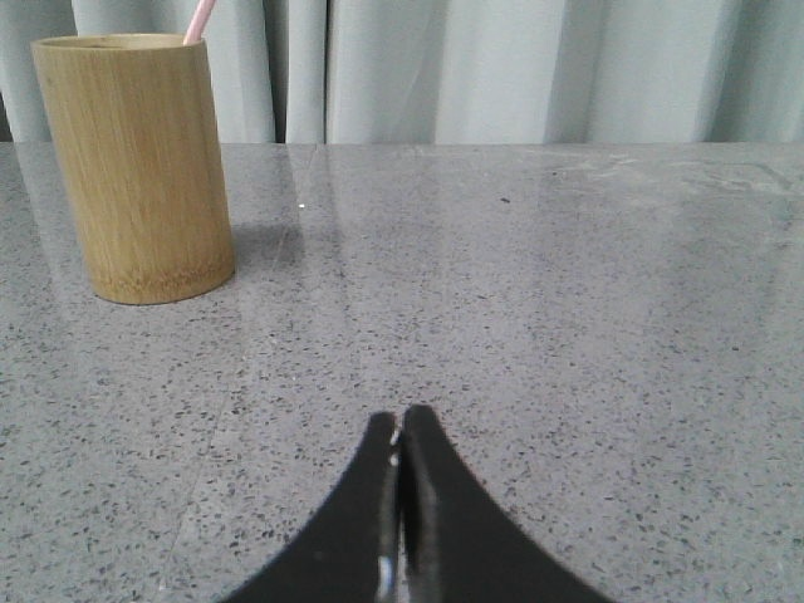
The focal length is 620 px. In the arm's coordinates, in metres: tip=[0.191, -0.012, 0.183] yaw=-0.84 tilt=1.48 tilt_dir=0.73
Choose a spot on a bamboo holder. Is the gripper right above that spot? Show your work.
Bamboo holder: at (136, 165)
Going straight down, the gripper lands: below the image
Offset right in the image ≈ -0.127 m
Offset up in the image ≈ 0.201 m
Image right, in the arm's axes = (cos(yaw), sin(yaw)) = (cos(-0.84), sin(-0.84)) = (0.667, -0.745)
Image up, in the arm's axes = (-sin(yaw), cos(yaw)) = (0.745, 0.667)
Move = offset right · image right + offset up · image up = -0.127 · (0.667, -0.745) + 0.201 · (0.745, 0.667) = (0.065, 0.229) m
Goal = tip + move = (0.191, -0.012) + (0.065, 0.229) = (0.256, 0.217) m
Length of the move = √(0.065² + 0.229²) = 0.238 m
Lined up (within 0.02 m)? 0.238 ≥ 0.02, so no
